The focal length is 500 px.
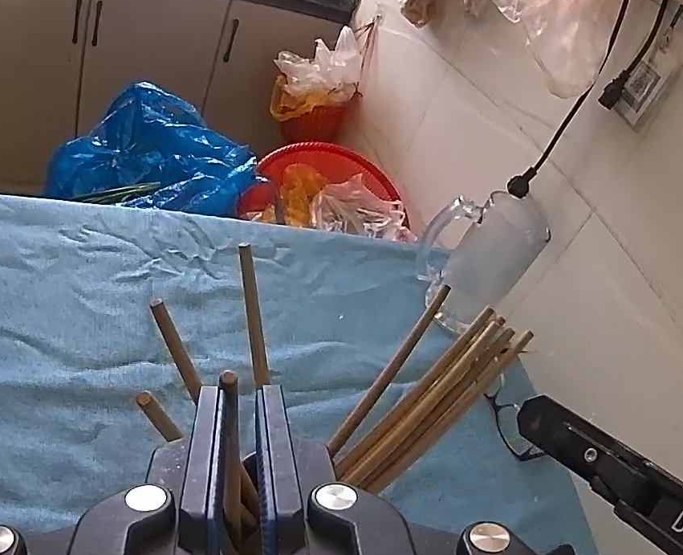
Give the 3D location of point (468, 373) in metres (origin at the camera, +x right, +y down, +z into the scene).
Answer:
(0.063, 0.046, 0.234)

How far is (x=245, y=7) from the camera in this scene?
114.7cm

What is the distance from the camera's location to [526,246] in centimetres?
47.9

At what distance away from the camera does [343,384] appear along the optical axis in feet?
1.43

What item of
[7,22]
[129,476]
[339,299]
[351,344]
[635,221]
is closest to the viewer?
[129,476]

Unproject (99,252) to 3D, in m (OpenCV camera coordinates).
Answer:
(-0.224, -0.023, 0.420)

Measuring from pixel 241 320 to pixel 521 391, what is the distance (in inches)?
12.78

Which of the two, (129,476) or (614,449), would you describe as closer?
(614,449)

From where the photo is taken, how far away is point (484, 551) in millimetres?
67

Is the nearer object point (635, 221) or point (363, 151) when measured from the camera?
point (635, 221)

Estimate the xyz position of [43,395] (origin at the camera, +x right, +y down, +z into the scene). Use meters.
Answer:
(-0.213, 0.088, 0.305)

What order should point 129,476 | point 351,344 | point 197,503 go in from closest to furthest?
point 197,503 < point 129,476 < point 351,344

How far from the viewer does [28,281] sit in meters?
0.36

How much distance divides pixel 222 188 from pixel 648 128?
1.948 feet

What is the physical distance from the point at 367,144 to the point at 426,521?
956 millimetres

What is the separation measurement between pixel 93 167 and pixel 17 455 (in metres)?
0.54

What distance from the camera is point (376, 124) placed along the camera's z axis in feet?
3.72

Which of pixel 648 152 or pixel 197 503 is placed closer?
pixel 197 503

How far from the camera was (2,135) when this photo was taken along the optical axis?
3.749ft

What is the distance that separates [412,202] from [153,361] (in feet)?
2.42

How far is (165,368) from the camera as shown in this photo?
37.0 cm

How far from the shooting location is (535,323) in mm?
706

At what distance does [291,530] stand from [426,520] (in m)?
0.35
